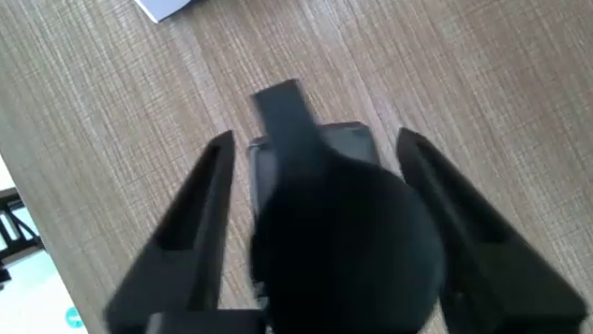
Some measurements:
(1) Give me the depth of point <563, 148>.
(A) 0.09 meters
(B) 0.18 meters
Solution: B
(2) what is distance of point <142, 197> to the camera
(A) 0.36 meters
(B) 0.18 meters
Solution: B
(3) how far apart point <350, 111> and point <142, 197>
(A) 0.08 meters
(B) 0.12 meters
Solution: B
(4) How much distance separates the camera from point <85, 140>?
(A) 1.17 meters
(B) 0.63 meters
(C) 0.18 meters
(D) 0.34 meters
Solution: C
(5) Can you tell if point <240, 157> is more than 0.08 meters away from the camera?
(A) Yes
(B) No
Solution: A
